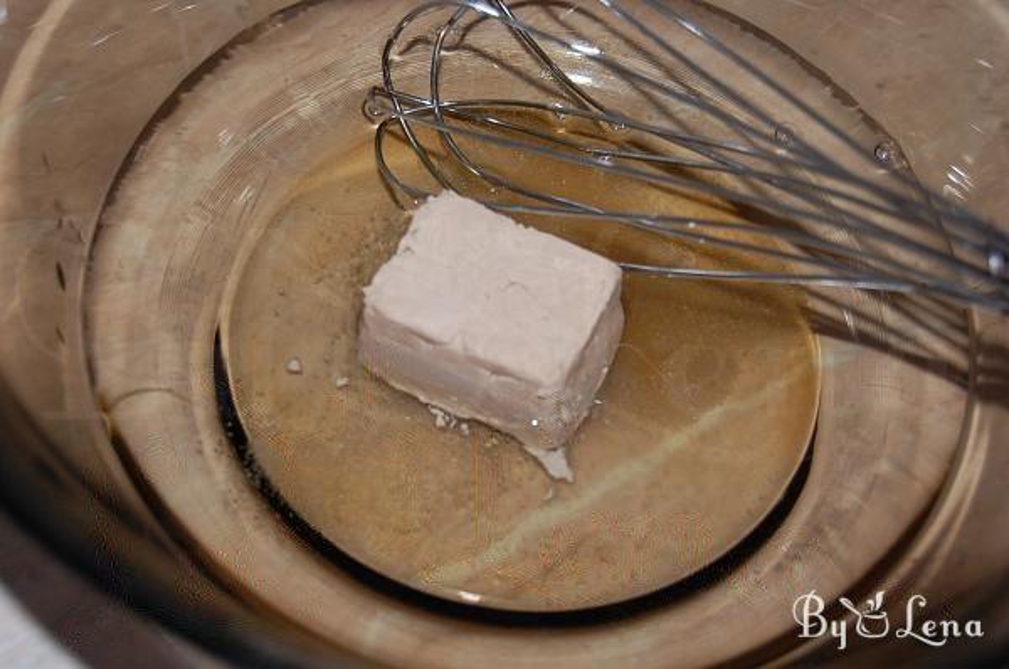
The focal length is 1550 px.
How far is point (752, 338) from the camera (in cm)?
29.2
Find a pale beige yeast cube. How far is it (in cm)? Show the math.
Position in the image: (495, 321)
Endpoints: (380, 271), (606, 372)
Size in pixels = √((606 − 380)² + (372 − 271)²) = 248 px
Actual size ≈ 4.2 cm
Distance = focal length × actual size ÷ size in pixels = 1550 × 4.2 ÷ 248 = 26.2 cm
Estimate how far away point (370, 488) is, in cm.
27.7
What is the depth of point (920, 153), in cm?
30.9
